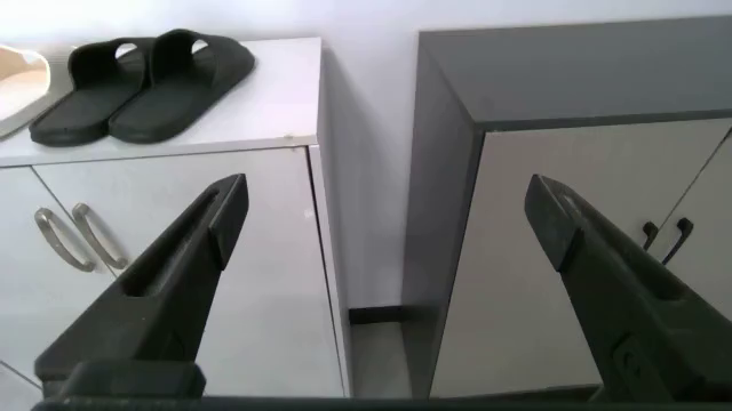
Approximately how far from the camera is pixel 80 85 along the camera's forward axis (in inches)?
17.76

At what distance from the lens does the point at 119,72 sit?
1.538 feet

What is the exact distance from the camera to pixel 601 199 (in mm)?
487

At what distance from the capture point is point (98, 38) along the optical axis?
54.6cm

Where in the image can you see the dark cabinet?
(573,69)

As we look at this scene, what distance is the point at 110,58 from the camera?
0.487 m
